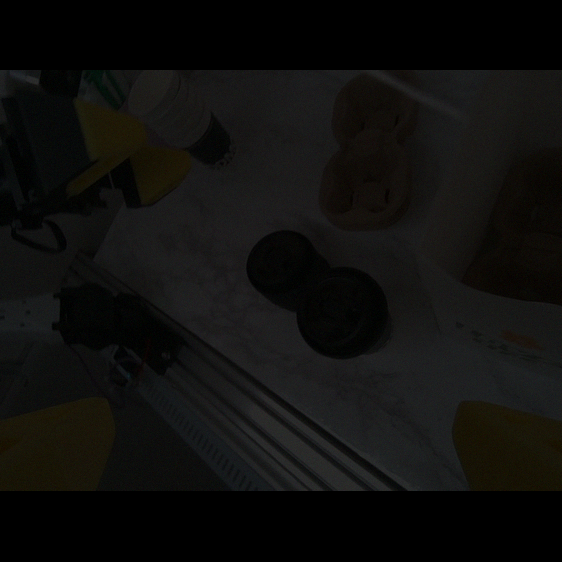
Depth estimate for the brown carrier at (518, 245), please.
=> 33.7cm or so.
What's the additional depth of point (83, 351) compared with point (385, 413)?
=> Close to 29.0cm.
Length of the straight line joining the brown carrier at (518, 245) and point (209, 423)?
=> 44.2cm
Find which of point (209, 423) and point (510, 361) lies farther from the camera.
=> Point (209, 423), I'd say.
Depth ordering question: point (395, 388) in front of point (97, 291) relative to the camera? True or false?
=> true
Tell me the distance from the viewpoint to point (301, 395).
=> Maybe 44.1cm.
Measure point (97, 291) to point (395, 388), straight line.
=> Around 43.2cm.
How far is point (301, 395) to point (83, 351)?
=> That's roughly 47.9cm.
